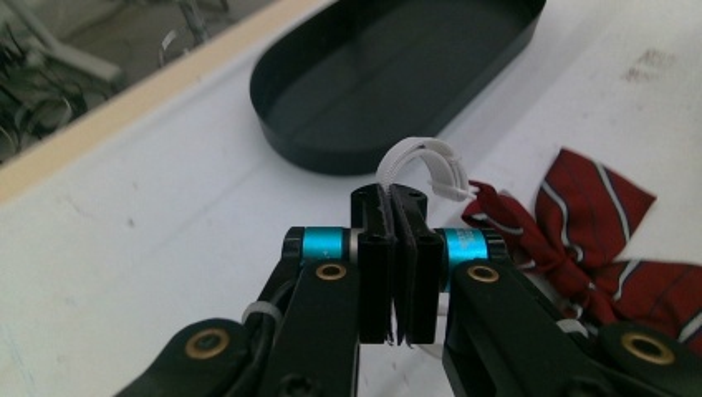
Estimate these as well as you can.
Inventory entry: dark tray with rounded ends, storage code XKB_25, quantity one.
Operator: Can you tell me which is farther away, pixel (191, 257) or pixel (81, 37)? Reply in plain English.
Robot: Pixel (81, 37), by depth.
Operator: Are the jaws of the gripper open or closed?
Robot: The jaws of the gripper are closed.
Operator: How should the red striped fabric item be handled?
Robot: Gently, without crushing or creasing it.
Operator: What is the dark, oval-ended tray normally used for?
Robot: Holding or organising small items.
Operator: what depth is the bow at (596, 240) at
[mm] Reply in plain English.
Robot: 211 mm from the camera.
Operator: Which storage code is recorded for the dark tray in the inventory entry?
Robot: The storage code recorded for the dark tray is XKB_25.
